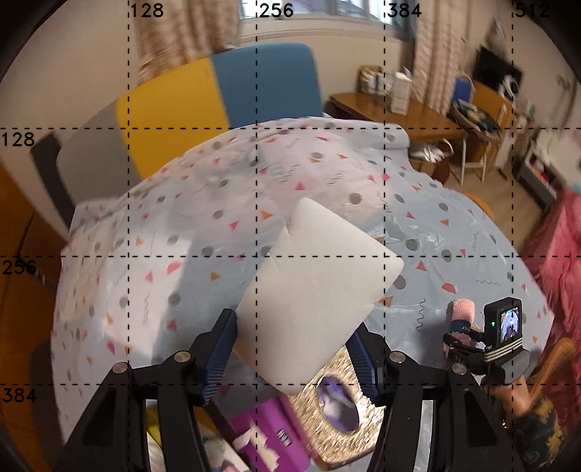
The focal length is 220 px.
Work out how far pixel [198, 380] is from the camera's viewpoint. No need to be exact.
6 cm
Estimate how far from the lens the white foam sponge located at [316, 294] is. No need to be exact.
10 cm
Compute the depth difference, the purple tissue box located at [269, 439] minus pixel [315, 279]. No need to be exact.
8 cm
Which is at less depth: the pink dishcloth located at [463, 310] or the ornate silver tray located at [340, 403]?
the ornate silver tray
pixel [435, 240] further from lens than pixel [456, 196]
no
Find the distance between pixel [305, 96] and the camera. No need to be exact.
70 cm
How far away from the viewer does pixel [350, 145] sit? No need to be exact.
64 cm
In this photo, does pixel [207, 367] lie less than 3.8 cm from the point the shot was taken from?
no
